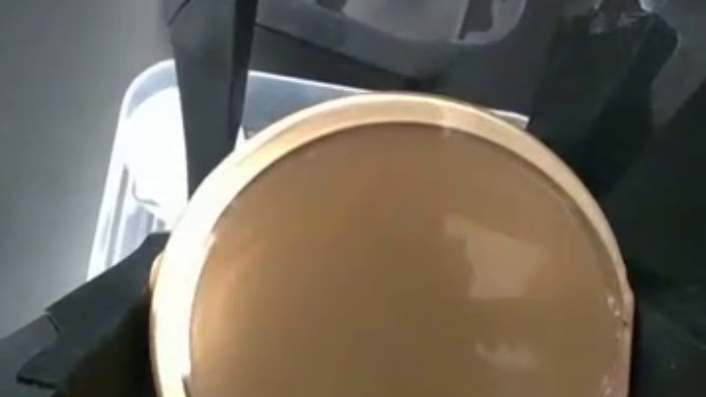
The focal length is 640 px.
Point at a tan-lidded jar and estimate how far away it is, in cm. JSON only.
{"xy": [392, 309], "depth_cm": 8.0}
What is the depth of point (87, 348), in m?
0.066
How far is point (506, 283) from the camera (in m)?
0.080
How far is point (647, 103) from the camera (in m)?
0.108
